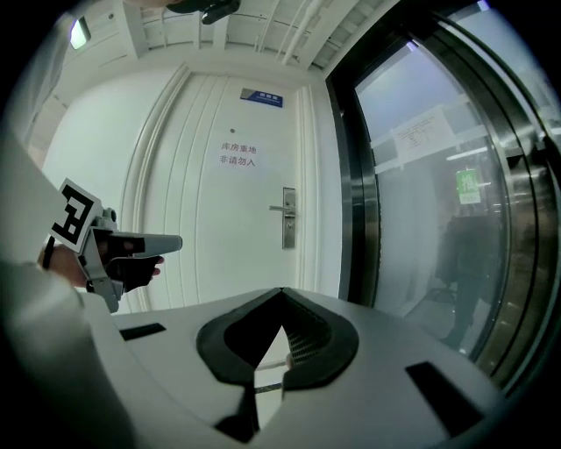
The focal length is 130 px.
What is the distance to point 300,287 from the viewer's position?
0.687m

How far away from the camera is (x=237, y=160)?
2.047ft

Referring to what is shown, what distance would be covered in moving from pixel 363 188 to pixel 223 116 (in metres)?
0.957

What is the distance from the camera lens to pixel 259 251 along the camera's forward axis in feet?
2.133

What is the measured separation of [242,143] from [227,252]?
571mm

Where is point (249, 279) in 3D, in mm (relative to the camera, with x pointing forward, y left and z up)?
(628, 161, -280)

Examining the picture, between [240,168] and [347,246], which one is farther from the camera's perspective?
[347,246]

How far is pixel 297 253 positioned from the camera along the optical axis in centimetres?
71.4

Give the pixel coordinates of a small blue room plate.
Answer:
(264, 98)

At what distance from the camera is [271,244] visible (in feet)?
2.203

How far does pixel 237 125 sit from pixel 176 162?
38.3cm

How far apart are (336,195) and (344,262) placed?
420 millimetres

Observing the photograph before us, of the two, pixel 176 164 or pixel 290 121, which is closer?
pixel 176 164

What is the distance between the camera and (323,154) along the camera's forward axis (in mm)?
755

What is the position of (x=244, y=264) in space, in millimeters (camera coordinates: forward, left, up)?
(625, 180, -201)

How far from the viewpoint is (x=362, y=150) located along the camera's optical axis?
740mm

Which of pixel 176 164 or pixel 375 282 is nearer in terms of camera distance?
pixel 176 164

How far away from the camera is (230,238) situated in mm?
608
